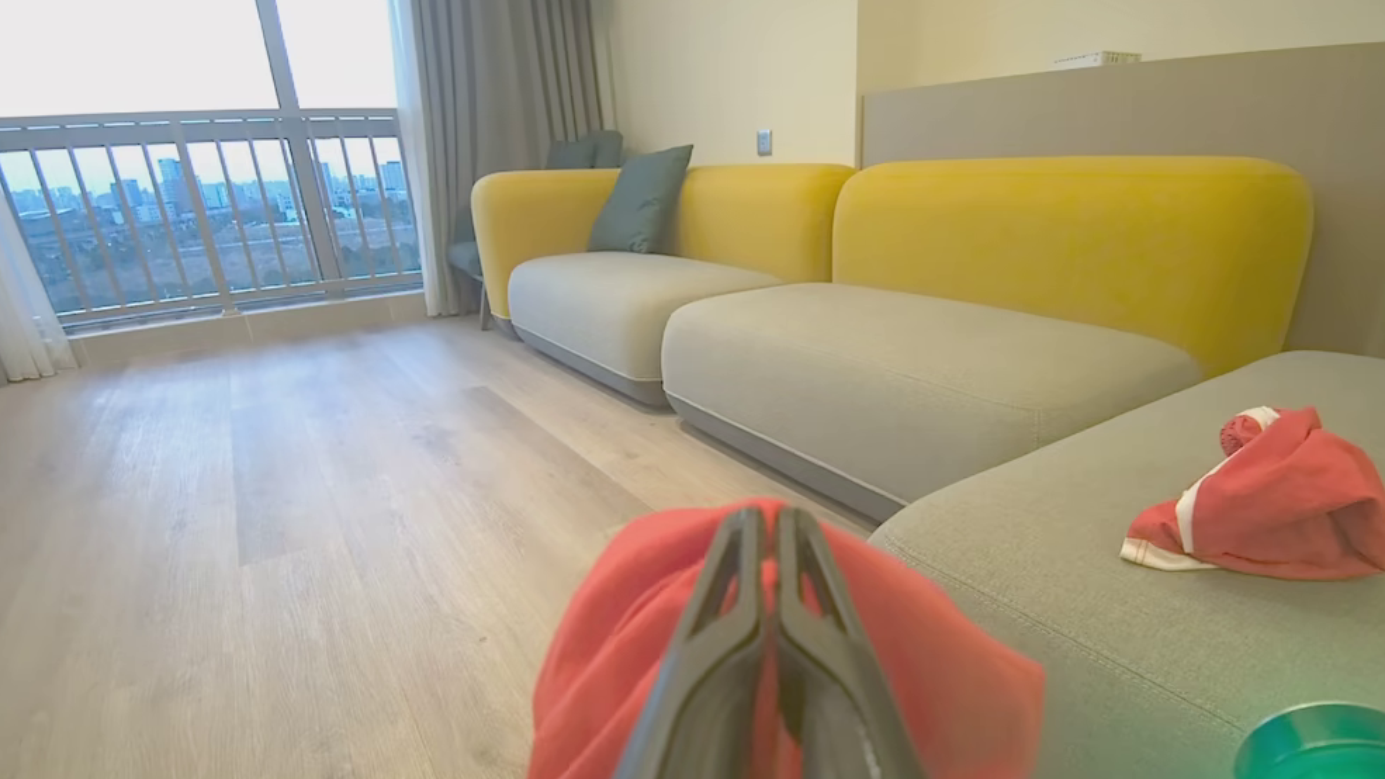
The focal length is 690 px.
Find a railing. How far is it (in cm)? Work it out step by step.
Position in the image: (191, 211)
Opposite edges: (190, 111), (210, 311)
Apparent span = sqrt((210 - 190)**2 + (311 - 111)**2) = 201 px
Actual span ~ 86.2 cm
Depth = focal length * actual span / apparent span = 690 * 86.2 / 201 = 295.9 cm
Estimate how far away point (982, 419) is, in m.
1.08
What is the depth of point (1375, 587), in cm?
51.9
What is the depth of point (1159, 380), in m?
1.17
